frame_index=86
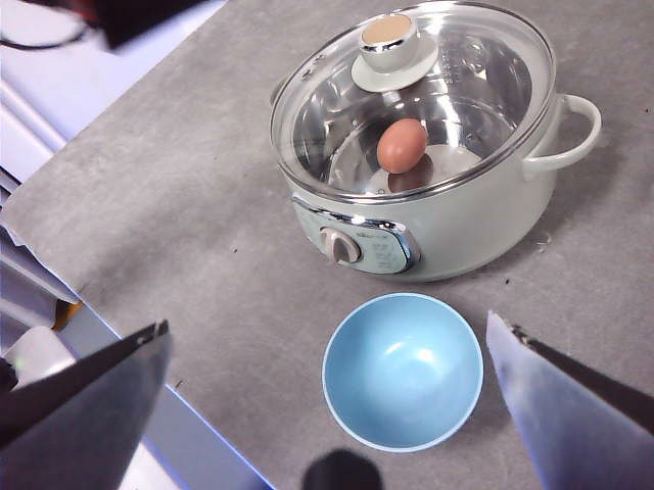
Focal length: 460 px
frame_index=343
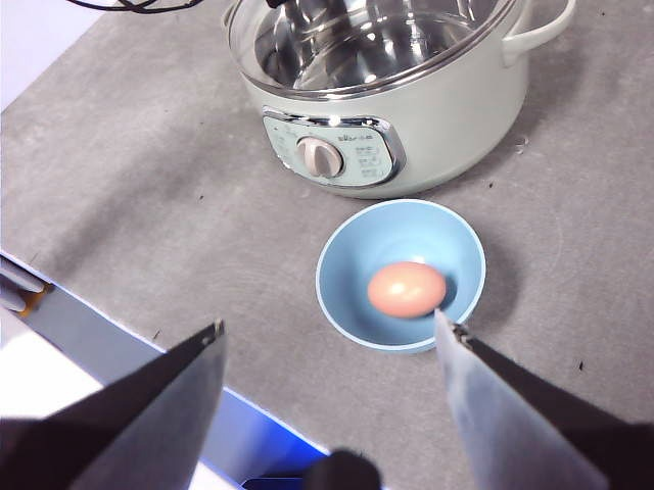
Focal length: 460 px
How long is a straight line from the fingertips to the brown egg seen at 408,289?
about 20.8 cm
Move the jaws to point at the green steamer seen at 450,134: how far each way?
right by 8.8 cm and up by 2.3 cm
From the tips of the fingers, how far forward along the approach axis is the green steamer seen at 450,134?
about 24.1 cm
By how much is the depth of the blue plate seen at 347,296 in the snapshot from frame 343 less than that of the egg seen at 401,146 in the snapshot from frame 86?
7.0 cm
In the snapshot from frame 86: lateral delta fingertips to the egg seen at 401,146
right by 6.2 cm
